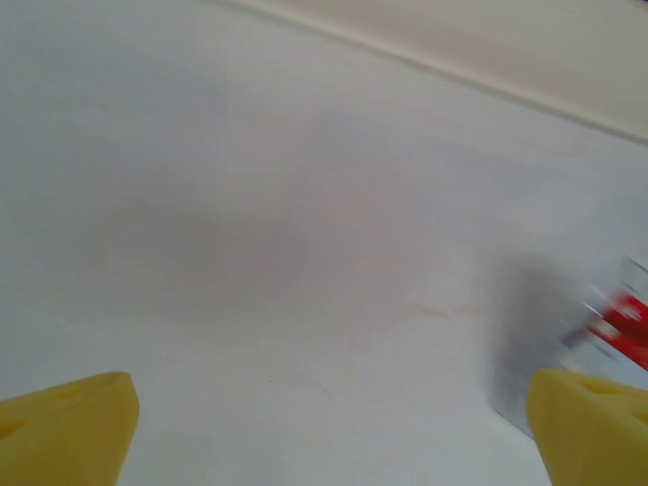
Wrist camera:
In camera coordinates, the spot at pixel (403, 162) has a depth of 38 cm.
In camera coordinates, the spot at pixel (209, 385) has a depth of 24 cm.
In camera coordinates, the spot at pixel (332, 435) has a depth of 25 cm.
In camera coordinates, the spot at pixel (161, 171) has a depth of 30 cm.
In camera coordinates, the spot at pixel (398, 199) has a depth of 35 cm.
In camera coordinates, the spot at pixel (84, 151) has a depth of 29 cm.
